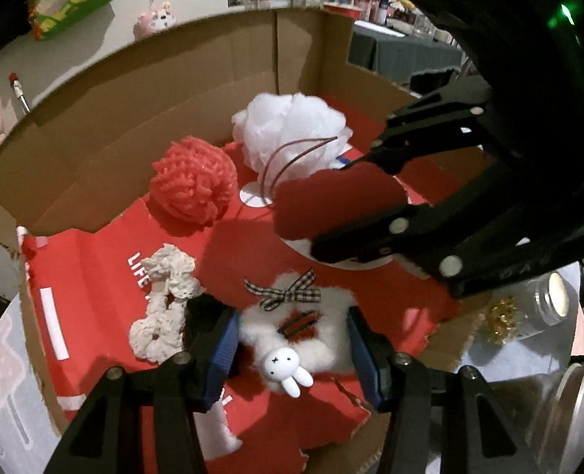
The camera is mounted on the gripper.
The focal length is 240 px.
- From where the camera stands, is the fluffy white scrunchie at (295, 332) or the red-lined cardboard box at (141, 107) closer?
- The fluffy white scrunchie
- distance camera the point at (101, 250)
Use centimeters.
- Roughly 16.8 cm
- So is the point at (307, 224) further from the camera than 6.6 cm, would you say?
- Yep
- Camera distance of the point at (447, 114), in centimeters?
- Roughly 9.7 cm
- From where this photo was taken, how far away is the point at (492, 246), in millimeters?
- Roughly 54 mm
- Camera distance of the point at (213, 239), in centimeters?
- Roughly 17.9 cm
